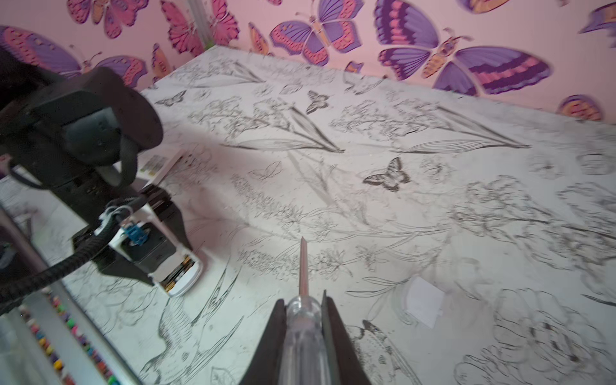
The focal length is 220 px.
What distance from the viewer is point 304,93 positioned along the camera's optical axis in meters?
0.571

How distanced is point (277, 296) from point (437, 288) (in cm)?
20.8

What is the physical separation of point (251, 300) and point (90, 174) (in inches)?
8.96

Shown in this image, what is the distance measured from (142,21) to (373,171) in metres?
0.807

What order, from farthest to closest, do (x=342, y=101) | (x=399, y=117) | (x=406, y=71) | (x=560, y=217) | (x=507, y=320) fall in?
(x=406, y=71) → (x=342, y=101) → (x=399, y=117) → (x=560, y=217) → (x=507, y=320)

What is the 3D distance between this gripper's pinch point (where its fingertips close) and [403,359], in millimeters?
229

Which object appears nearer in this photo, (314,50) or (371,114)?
(371,114)

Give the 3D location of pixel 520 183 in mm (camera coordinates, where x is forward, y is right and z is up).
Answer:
(356, 359, 6)

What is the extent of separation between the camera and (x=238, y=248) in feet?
1.108

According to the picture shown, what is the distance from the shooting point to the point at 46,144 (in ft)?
0.641

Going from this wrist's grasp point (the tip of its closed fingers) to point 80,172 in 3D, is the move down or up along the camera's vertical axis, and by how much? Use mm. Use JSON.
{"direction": "up", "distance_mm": 65}

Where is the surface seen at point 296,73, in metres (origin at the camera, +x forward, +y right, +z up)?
(0.634, -0.019, 0.311)

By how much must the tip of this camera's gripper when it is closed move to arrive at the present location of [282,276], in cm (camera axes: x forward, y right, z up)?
(21.3, -2.7, -6.8)

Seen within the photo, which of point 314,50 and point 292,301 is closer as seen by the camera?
point 292,301

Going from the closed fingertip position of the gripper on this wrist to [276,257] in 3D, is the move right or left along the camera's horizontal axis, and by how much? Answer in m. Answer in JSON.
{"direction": "left", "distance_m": 0.038}

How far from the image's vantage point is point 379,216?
347 mm

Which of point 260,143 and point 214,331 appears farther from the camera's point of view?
point 260,143

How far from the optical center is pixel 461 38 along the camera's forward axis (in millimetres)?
470

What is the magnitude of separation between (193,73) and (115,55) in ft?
0.678

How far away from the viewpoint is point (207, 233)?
14.14 inches

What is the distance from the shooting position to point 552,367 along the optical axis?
228 mm

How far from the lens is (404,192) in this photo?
1.205ft

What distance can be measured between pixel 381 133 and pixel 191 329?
0.451 meters

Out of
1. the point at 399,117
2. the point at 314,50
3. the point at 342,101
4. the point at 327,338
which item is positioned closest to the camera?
the point at 327,338

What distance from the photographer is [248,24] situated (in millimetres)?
720

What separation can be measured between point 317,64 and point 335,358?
0.746 meters

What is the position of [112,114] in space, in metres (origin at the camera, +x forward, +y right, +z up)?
(0.188, -0.166, 0.060)
